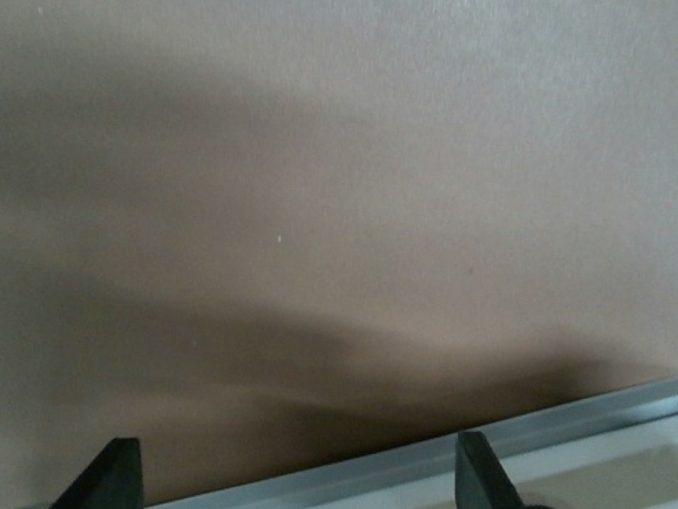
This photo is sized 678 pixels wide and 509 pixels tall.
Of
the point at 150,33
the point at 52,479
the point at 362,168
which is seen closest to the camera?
the point at 150,33

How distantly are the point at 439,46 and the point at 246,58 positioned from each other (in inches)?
2.31

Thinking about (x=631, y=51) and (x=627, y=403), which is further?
(x=627, y=403)

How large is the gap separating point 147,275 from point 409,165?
9.5 cm

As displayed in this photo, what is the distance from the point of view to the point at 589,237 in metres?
0.19

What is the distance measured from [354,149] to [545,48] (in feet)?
0.22

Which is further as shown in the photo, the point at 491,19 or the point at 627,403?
the point at 627,403

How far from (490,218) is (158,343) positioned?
125mm

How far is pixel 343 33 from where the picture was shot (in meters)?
0.16

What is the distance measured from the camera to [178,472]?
0.698ft

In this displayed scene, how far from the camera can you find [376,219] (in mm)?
181

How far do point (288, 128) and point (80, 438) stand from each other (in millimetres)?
141

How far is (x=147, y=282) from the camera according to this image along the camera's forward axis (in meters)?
0.18

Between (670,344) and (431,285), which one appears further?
(670,344)

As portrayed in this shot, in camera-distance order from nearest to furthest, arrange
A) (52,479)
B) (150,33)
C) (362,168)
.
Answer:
1. (150,33)
2. (362,168)
3. (52,479)

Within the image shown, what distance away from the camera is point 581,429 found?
207 mm

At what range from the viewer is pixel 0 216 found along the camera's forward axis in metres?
0.17

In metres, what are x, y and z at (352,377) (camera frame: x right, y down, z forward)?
(0.005, 0.047, 0.204)

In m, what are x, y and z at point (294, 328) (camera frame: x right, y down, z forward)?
(-0.016, 0.027, 0.193)

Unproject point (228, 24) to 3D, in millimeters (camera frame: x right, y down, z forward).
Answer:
(-32, -67, 153)

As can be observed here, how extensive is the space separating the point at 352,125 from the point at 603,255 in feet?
0.34

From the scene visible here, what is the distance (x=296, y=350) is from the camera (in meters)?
0.20

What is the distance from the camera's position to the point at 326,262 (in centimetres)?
18.5
